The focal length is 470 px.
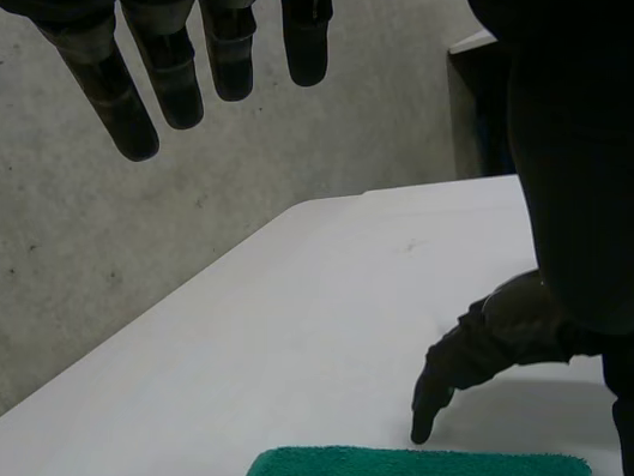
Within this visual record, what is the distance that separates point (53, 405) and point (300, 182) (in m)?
0.652

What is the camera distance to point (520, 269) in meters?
0.488

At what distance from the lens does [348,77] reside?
1202 millimetres

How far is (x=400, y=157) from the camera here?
1405 millimetres

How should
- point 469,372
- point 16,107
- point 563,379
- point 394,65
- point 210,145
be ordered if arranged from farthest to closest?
point 394,65, point 210,145, point 16,107, point 563,379, point 469,372

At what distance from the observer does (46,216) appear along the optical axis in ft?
2.106

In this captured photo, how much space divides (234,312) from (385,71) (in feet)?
3.167

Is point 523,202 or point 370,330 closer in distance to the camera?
point 370,330

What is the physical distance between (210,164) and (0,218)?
352 mm

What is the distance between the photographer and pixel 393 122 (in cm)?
137.7

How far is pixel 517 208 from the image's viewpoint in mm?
622

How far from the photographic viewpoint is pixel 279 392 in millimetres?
432

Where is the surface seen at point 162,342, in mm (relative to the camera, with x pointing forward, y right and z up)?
(616, -204, -138)

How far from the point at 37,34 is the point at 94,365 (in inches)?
17.82

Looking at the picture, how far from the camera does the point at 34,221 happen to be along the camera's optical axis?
63.1cm

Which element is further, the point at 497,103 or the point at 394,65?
the point at 497,103

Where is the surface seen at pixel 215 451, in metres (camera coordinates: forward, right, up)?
(0.388, -0.086, -0.180)

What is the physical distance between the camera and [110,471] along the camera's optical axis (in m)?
0.407

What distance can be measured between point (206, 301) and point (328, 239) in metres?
0.213

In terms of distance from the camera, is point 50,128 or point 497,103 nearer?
point 50,128

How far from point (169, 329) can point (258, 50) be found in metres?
0.598

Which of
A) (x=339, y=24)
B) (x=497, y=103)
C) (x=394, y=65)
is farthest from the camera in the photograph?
(x=497, y=103)

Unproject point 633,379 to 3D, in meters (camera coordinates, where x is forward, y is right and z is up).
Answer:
(0.221, 0.153, -0.068)
